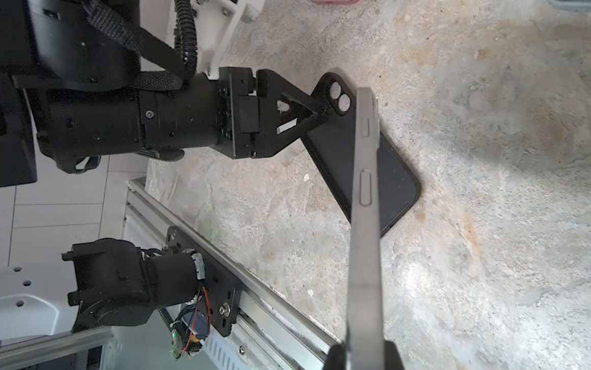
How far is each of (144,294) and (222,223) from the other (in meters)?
0.113

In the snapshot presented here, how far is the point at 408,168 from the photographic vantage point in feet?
0.894

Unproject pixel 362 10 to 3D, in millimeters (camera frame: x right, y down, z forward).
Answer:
(65, -155, 314)

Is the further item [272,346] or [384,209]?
[272,346]

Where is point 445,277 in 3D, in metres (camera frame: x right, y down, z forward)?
(0.115, 0.066, 0.250)

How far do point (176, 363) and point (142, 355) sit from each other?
13.1 centimetres

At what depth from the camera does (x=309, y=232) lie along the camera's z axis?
0.365m

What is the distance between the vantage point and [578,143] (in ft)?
0.597

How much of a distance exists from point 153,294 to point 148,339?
9.51 inches

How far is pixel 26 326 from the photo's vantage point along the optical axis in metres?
0.384

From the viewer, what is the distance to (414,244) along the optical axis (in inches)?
10.63

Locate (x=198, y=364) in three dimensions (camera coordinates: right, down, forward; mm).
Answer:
(-127, 231, 518)

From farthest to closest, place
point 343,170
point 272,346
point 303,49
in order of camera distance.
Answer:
point 272,346 → point 303,49 → point 343,170

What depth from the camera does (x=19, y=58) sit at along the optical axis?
22.8 centimetres

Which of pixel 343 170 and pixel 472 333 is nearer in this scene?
pixel 472 333

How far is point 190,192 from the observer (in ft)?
1.850

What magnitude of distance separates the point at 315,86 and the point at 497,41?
0.610 ft

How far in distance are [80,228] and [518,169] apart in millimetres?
749

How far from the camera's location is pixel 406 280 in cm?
27.5

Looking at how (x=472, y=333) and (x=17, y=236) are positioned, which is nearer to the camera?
(x=472, y=333)

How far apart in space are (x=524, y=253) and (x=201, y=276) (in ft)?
1.316

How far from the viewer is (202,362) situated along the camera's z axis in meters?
0.509

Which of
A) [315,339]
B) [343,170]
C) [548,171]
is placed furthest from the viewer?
[315,339]
